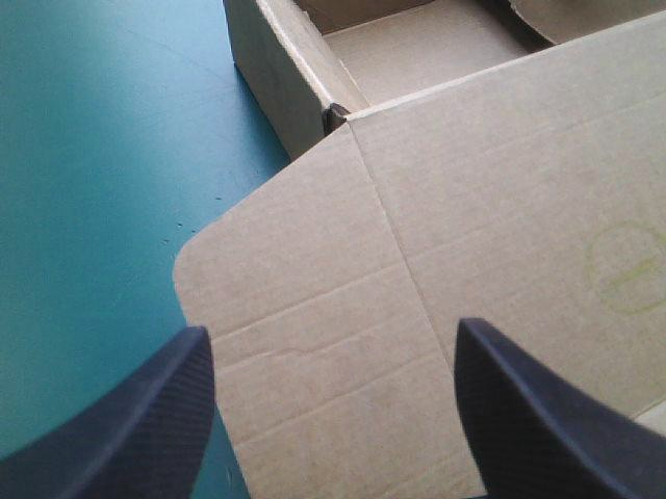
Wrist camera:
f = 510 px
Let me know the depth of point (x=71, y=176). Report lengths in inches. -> Approximately 13.3 inches.
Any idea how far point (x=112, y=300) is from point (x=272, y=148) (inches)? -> Approximately 5.5 inches.
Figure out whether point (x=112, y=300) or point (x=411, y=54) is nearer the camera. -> Point (x=112, y=300).
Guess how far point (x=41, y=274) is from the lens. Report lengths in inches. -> Approximately 11.8 inches.
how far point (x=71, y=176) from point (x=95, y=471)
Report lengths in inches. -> Approximately 12.3 inches.
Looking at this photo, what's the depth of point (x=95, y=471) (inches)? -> Approximately 2.6 inches.
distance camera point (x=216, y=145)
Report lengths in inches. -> Approximately 13.9 inches.
